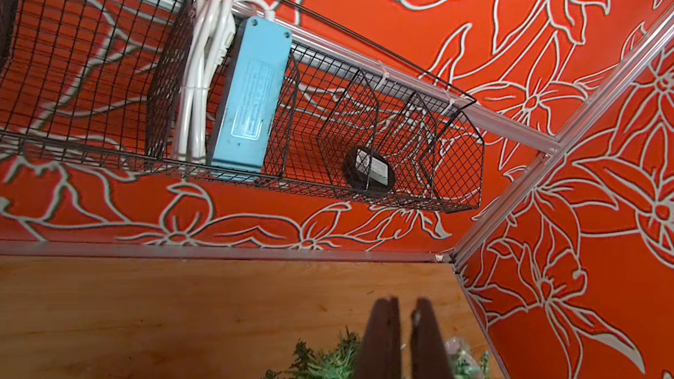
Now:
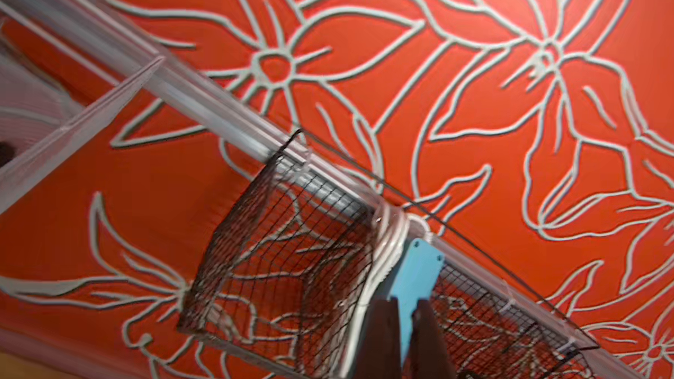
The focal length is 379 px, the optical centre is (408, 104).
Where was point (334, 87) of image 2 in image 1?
out of view
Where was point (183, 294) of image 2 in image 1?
[19, 146]
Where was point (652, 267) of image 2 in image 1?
[518, 22]
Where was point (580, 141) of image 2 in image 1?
out of view
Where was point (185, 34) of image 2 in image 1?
out of view
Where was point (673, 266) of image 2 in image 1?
[536, 18]
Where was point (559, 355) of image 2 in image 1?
[445, 119]
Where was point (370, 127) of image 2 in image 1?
out of view
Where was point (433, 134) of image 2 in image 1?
out of view
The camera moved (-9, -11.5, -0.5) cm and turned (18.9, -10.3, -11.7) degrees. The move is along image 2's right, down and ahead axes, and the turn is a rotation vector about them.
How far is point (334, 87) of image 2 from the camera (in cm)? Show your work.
Same point in image 1: out of view, so can't triangulate
Depth by eye ≈ 41.1 cm
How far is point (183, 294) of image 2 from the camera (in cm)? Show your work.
Same point in image 1: (19, 146)
Lens distortion: small, but non-square pixels can throw off triangulation
Depth by eye ≈ 48.7 cm
